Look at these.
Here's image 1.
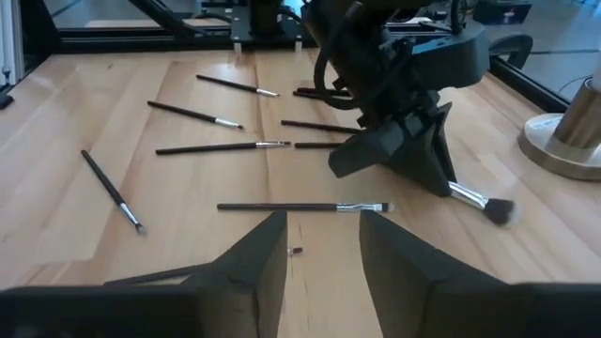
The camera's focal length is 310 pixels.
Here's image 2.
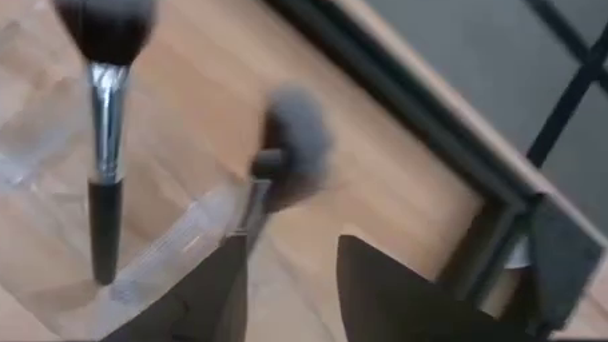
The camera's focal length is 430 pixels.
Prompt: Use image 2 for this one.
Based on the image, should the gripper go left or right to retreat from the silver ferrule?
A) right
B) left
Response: A

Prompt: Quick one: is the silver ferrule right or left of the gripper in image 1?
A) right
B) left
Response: A

